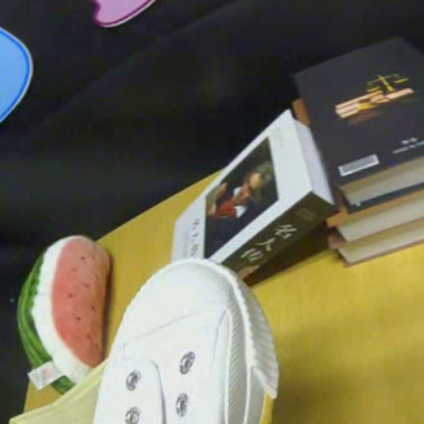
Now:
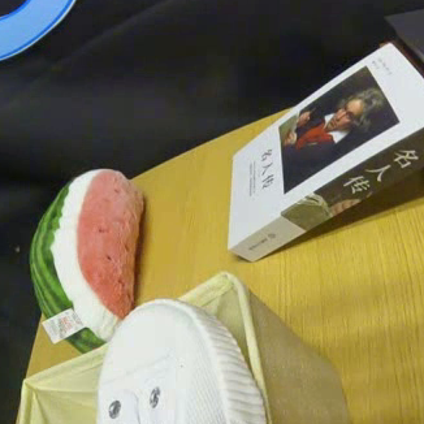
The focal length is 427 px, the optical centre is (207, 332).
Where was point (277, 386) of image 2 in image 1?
out of view
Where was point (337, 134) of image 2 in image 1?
[240, 209]
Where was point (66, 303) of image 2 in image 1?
[47, 357]
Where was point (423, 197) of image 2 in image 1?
[316, 254]
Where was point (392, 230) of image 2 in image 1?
[293, 286]
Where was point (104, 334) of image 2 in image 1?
[79, 376]
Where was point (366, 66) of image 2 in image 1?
[267, 137]
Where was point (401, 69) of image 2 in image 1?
[290, 140]
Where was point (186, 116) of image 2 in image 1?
[141, 178]
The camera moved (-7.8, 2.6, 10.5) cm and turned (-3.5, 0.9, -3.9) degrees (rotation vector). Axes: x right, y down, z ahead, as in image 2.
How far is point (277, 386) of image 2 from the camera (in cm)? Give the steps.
Match in image 1: out of view, so can't triangulate
Depth ~ 19.3 cm
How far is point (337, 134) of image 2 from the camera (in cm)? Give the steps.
Match in image 1: (240, 209)
Lens distortion: too large to triangulate
Depth ~ 33.8 cm
